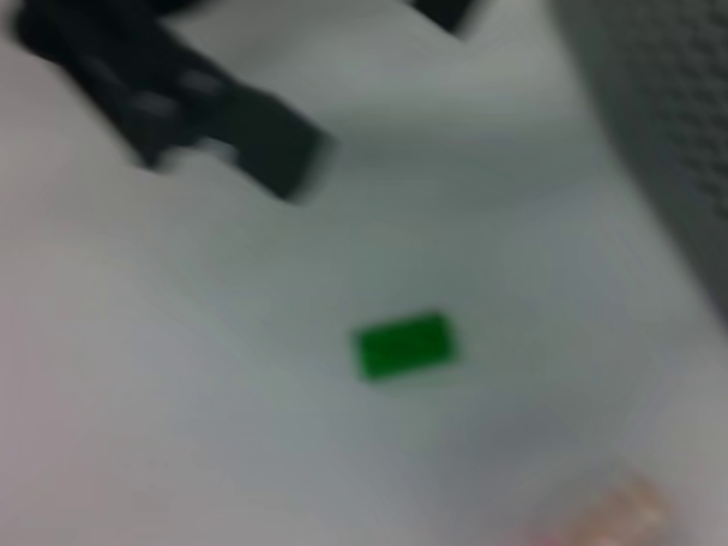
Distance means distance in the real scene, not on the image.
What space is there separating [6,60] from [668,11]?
0.254 metres

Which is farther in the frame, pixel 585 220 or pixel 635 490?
pixel 585 220

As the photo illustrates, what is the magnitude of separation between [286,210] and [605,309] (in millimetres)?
119

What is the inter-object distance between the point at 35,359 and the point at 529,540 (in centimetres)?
17.2

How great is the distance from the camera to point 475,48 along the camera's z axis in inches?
11.87

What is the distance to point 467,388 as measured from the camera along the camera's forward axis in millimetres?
240

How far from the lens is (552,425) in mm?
233

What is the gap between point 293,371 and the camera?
9.64 inches

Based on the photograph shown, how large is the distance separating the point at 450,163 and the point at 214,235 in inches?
3.66

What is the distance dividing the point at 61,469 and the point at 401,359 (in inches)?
4.49

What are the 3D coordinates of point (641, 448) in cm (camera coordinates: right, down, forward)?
(8.7, 5.5, 22.9)

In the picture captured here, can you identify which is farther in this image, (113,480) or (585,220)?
(585,220)

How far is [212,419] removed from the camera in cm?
23.9

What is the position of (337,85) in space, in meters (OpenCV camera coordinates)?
(-0.011, -0.076, 0.295)

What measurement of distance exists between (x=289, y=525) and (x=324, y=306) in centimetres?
7.3

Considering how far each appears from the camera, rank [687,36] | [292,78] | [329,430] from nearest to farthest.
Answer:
[687,36]
[329,430]
[292,78]

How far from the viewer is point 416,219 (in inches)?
10.54

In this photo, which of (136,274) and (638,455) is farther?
(136,274)

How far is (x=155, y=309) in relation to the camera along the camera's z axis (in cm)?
25.6

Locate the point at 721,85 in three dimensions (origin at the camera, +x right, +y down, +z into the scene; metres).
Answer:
(0.097, -0.051, 0.199)

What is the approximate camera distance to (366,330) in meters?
0.249

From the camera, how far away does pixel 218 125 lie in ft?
0.506

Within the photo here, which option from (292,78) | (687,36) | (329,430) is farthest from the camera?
(292,78)
